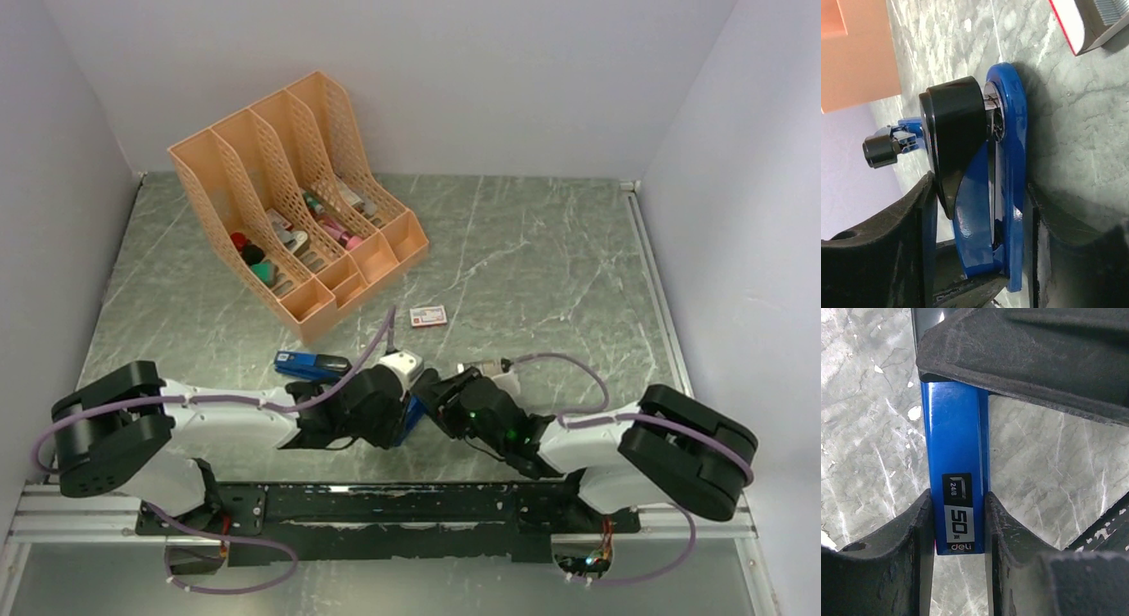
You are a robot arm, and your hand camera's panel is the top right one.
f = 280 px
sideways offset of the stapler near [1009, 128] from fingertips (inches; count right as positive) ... 0.4
